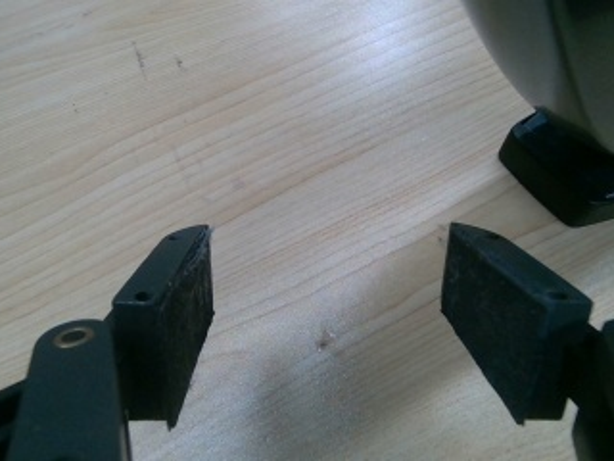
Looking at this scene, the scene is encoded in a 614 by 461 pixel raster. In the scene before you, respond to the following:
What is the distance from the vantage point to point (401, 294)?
0.508ft

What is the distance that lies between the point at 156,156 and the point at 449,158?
138mm

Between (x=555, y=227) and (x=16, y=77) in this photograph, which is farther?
(x=16, y=77)

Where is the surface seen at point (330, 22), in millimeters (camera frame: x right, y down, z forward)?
(14, -123, 246)

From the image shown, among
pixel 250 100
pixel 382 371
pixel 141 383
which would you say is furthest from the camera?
pixel 250 100

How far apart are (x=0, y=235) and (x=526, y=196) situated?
0.761 ft

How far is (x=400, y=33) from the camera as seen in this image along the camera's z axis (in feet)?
0.77

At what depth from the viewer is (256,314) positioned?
0.16 m

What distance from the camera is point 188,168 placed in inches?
7.73

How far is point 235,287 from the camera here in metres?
0.16

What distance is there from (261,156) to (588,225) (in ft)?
0.45

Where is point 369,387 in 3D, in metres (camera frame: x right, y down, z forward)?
(0.021, 0.052, 0.139)

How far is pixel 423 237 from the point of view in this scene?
6.56 inches

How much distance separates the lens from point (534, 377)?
7.4 cm

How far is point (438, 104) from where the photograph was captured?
20.3 centimetres

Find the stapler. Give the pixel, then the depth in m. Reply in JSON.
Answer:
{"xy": [586, 106], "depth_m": 0.094}

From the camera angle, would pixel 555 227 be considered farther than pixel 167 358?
Yes

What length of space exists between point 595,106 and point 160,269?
3.95 inches
